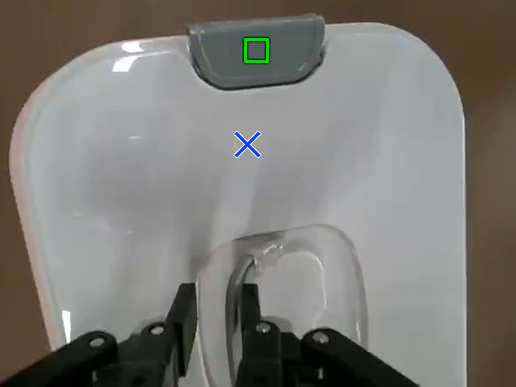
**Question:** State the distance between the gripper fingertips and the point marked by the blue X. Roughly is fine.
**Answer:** 0.07 m

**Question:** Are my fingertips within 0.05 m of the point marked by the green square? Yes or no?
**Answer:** no

